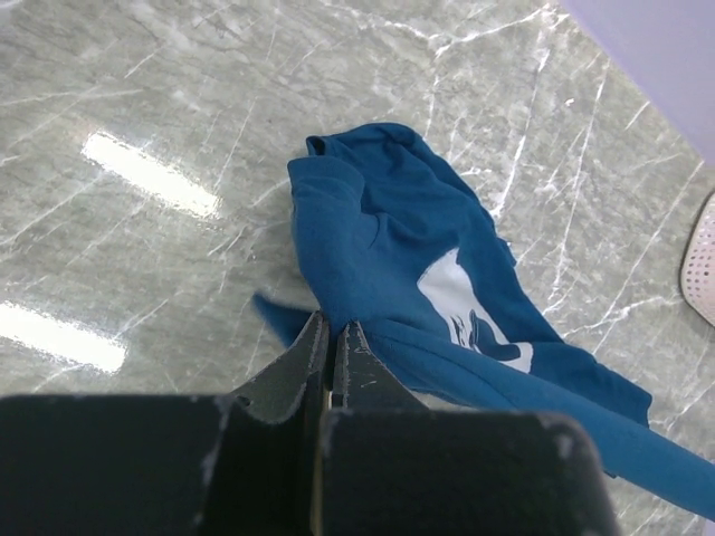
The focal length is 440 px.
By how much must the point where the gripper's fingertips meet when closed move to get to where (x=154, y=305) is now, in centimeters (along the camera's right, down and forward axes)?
(-16.1, 1.1, 21.2)

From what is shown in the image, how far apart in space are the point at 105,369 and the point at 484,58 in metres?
0.48

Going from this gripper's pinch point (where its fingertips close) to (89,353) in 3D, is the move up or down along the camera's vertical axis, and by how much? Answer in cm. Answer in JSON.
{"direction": "down", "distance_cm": 4.8}

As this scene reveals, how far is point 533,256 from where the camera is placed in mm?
524

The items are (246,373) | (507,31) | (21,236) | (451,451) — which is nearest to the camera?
(451,451)

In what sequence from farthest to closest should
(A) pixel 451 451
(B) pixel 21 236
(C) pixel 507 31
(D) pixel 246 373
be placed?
(C) pixel 507 31 > (D) pixel 246 373 > (B) pixel 21 236 > (A) pixel 451 451

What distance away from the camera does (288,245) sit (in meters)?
0.40

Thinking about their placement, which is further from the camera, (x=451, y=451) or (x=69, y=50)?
(x=69, y=50)

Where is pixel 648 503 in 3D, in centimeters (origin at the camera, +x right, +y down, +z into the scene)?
(43.7, 34.7, 64.6)

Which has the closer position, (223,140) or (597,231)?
(223,140)

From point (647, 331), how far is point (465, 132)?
40.9cm

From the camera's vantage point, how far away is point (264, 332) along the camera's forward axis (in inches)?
15.71

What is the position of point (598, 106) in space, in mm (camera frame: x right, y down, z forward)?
(311, -211, 555)

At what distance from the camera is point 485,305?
18.86 inches

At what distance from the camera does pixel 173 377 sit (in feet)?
1.21

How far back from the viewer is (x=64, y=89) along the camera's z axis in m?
0.33

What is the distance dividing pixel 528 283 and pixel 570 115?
215 millimetres

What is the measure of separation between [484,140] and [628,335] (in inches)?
13.99

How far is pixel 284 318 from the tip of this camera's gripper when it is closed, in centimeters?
25.7

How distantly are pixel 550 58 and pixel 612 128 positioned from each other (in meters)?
0.13

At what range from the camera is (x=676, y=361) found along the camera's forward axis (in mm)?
654

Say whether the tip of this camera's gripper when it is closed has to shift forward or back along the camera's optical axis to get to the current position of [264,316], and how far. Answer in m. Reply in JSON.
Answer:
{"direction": "forward", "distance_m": 0.249}

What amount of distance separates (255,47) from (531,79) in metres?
0.32

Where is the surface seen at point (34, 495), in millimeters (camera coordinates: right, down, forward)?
(-22, 15, 29)

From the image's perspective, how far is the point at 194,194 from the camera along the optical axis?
0.37 metres

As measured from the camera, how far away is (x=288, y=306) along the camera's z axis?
0.41 metres

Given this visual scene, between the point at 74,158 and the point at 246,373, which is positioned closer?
the point at 74,158
